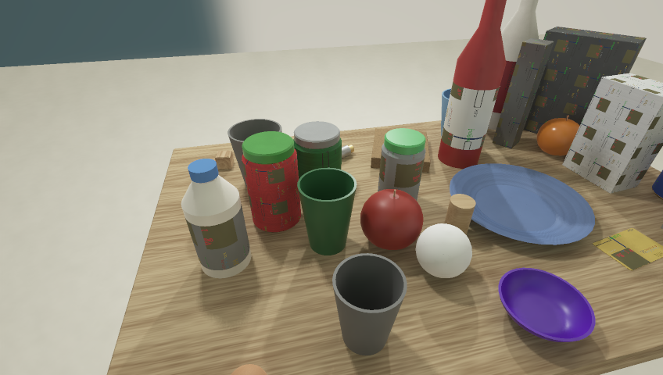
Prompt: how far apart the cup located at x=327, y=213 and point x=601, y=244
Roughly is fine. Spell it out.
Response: thirty-nine centimetres

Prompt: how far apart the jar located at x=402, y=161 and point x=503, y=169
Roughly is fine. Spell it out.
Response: twenty-four centimetres

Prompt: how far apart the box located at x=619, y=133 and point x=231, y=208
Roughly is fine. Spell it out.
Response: sixty centimetres

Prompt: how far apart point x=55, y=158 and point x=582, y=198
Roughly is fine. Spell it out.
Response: two hundred eighty-nine centimetres

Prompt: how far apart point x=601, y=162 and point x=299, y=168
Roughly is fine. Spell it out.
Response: fifty-one centimetres

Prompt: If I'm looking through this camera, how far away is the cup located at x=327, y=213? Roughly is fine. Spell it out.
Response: forty-one centimetres

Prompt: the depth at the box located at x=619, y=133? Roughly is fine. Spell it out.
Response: fifty-five centimetres

